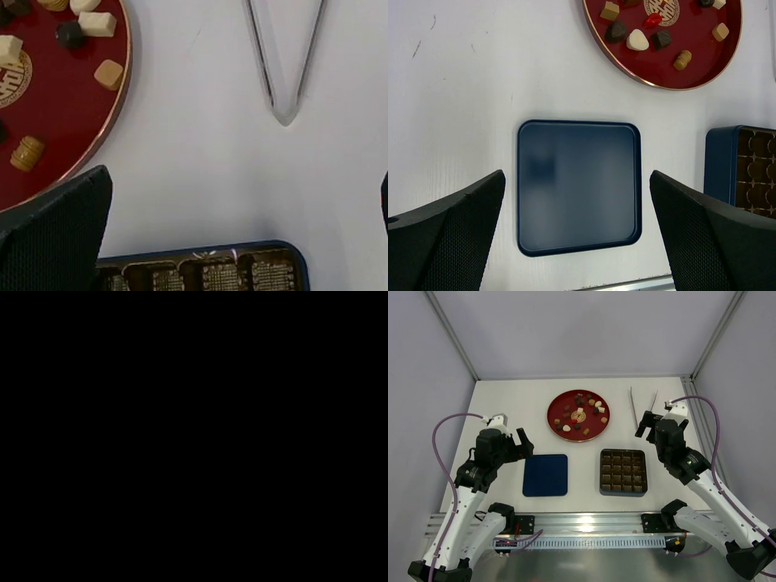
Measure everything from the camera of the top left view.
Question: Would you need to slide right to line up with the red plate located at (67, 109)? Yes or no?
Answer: No

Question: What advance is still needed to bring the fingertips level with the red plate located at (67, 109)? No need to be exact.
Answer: Around 21 cm to go.

